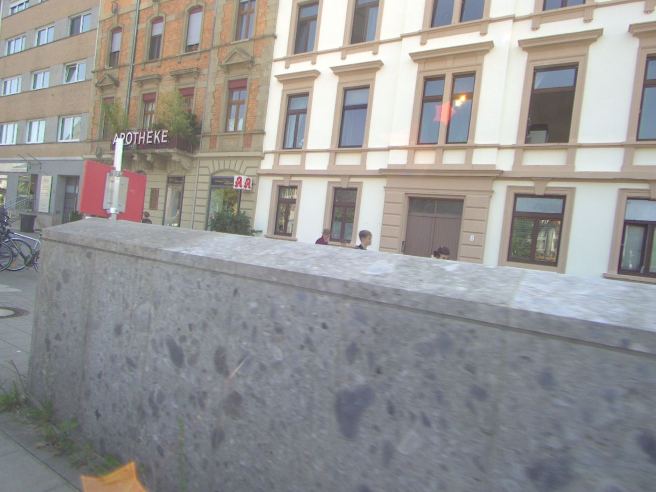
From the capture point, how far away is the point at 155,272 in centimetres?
222

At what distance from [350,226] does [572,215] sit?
22.3ft

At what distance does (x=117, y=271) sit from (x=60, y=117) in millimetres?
28543

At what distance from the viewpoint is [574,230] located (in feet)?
35.6

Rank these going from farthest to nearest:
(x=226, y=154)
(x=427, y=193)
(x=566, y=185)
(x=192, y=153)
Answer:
(x=192, y=153)
(x=226, y=154)
(x=427, y=193)
(x=566, y=185)

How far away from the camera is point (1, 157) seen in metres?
28.8

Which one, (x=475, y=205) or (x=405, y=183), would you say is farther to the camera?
(x=405, y=183)

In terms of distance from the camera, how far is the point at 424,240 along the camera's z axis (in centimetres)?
1306

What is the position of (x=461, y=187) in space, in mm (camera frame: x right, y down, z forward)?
(4015, -1707, 12294)

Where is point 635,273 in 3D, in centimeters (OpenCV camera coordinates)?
(778, 68, 1027)

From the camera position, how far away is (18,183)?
2732cm

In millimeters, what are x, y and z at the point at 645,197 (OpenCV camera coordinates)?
(7908, -1164, 10175)

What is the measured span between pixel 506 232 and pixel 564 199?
1.66 meters

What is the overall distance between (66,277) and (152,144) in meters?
17.6

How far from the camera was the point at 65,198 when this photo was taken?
2517 centimetres

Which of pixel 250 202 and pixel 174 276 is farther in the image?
pixel 250 202

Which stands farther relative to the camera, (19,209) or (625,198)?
(19,209)

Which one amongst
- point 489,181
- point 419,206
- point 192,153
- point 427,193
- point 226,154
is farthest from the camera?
point 192,153

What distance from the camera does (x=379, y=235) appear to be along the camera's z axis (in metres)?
13.7

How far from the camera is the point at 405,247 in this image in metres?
13.4

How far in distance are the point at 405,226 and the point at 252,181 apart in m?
6.67

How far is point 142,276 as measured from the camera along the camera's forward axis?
7.44 ft

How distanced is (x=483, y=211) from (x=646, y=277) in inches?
164
